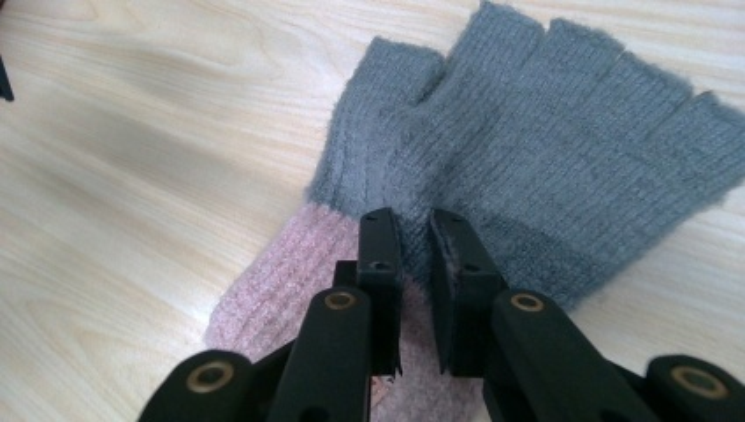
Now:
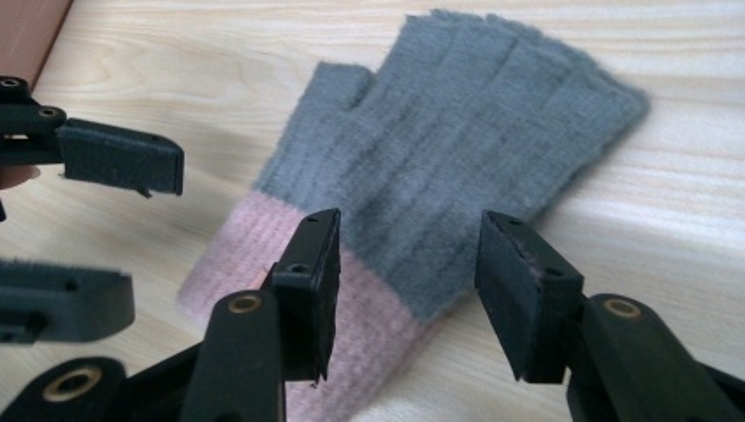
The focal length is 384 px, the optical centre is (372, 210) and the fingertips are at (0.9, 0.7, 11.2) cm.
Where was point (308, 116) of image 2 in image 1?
[361, 107]
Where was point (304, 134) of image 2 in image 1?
[360, 131]
